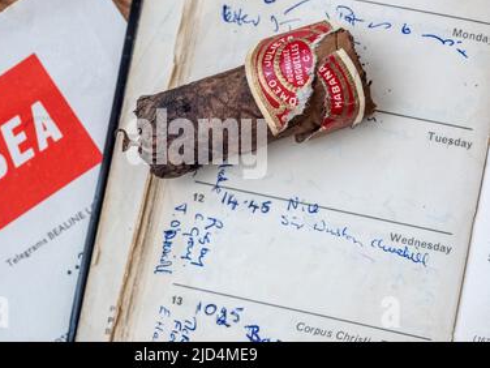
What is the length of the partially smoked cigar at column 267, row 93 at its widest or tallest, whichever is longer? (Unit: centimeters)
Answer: 6.1
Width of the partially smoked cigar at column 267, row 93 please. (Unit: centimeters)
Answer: 2.2
